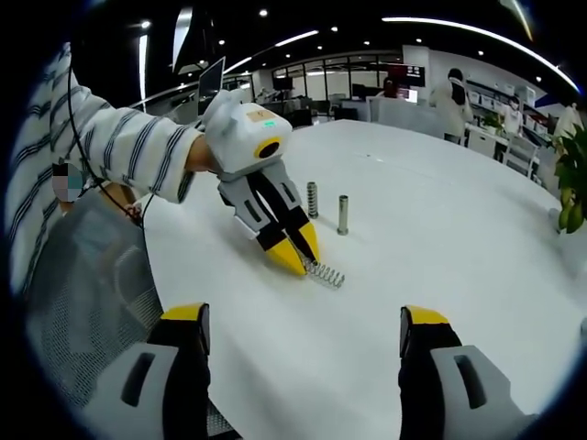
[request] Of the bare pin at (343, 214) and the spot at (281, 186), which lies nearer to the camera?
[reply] spot at (281, 186)
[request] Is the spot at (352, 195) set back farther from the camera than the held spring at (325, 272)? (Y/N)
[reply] Y
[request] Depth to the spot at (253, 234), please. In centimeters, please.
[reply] 19.1
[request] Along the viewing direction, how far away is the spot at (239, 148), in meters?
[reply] 0.151
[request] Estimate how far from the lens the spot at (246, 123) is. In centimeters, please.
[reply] 14.4
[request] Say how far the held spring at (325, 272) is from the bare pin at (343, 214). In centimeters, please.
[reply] 8.1
